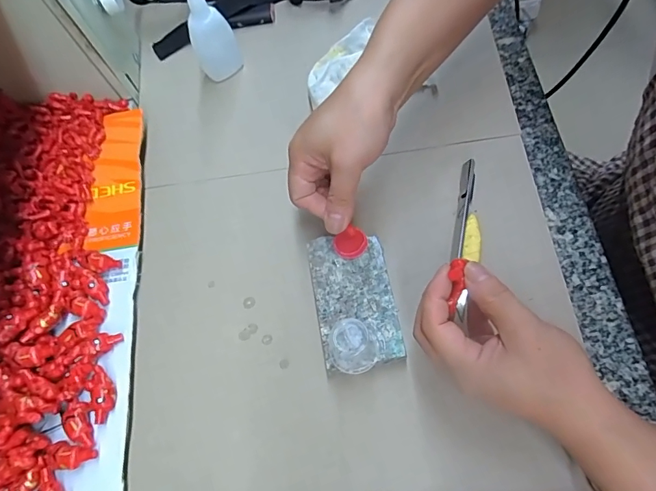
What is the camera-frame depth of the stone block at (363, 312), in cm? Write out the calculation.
Opposite edges: (329, 237), (352, 375)
Physical span parallel to the image plane ≈ 11.4 cm
Span in the image = √((352 - 329)² + (375 - 237)²) = 140 px
Focal length ≈ 410 px
Depth = focal length · physical span / span in the image = 410 · 11.4 / 140 = 33.4 cm
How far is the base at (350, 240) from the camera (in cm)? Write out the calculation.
Opposite edges: (337, 254), (363, 232)
Physical span parallel to the image plane ≈ 2.8 cm
Span in the image = √((363 - 337)² + (254 - 232)²) = 34 px
Depth = focal length · physical span / span in the image = 410 · 2.8 / 34 = 33.8 cm
